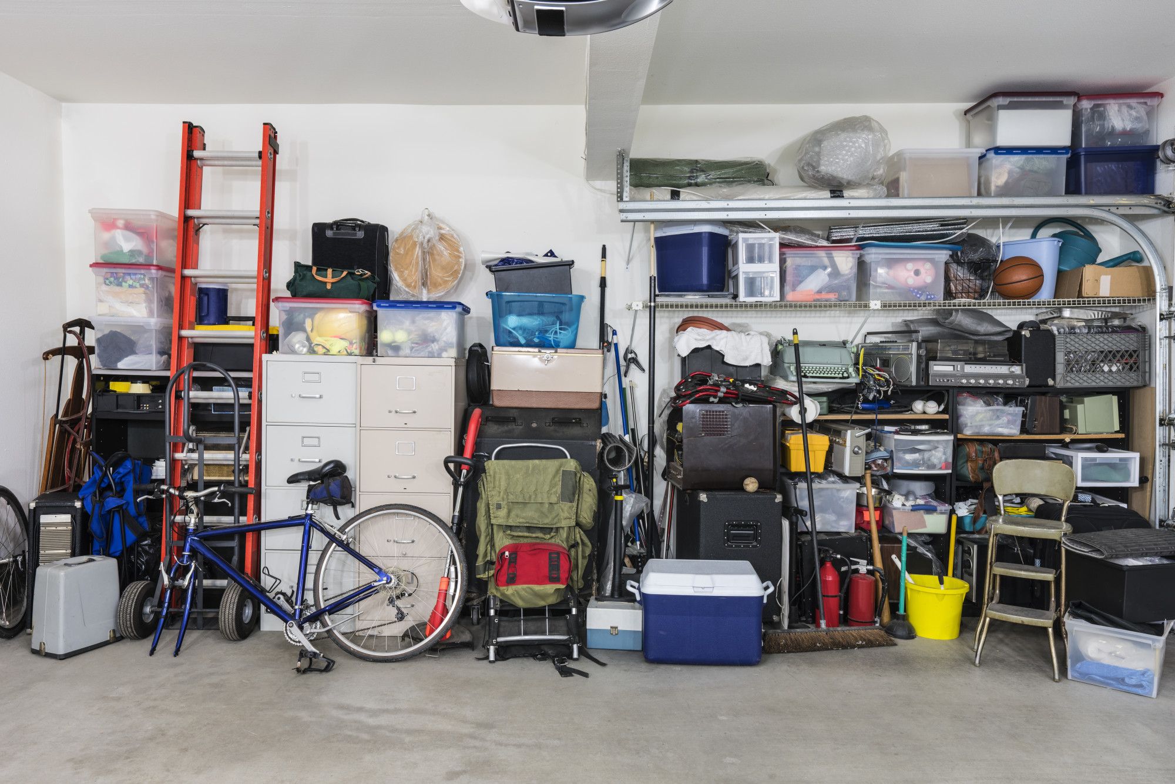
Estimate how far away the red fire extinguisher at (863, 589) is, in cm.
339.3
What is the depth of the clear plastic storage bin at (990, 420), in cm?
372.5
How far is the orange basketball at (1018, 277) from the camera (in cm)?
370.1
